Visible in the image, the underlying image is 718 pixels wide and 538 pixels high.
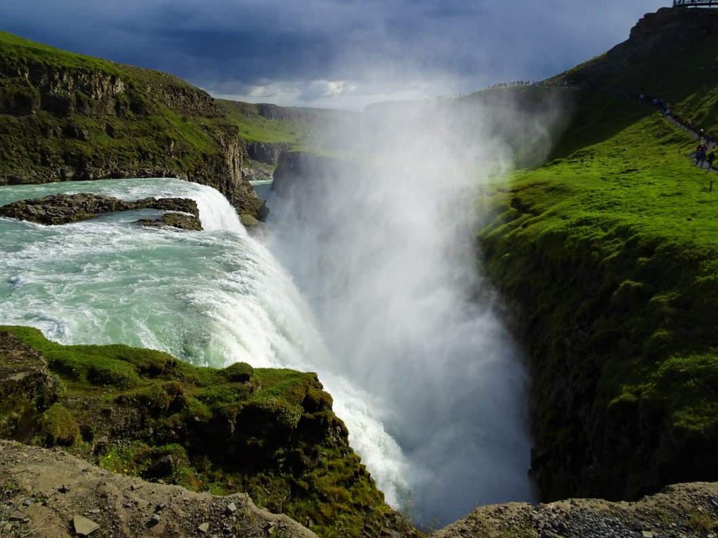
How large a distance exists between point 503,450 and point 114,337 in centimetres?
2019

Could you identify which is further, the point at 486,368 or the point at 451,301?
the point at 451,301

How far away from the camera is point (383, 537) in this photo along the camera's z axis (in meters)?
12.3

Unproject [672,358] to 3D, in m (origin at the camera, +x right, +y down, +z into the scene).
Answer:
(11.28, 3.19, 15.54)

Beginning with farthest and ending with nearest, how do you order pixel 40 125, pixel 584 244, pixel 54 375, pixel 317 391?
pixel 40 125 → pixel 584 244 → pixel 317 391 → pixel 54 375

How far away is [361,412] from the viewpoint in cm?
2602

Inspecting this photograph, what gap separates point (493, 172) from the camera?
67580mm

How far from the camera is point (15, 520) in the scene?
23.6ft

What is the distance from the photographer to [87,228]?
119 ft

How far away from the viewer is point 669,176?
34.0 meters

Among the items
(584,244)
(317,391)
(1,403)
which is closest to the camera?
(1,403)

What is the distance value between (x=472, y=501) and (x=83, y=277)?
23920 mm

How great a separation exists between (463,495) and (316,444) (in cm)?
1069

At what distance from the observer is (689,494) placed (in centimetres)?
1076

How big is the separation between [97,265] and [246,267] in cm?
915

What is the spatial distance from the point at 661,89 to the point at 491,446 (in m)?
67.5

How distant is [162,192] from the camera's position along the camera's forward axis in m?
56.6

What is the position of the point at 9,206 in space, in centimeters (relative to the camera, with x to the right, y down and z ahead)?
(-3088, -557, 3853)

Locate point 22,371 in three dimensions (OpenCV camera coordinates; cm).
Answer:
(-834, 254, 1092)

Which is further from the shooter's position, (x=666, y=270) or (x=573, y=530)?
(x=666, y=270)

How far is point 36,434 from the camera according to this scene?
10.2 meters

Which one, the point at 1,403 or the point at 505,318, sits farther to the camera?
the point at 505,318

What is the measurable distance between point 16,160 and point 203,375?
6251 centimetres
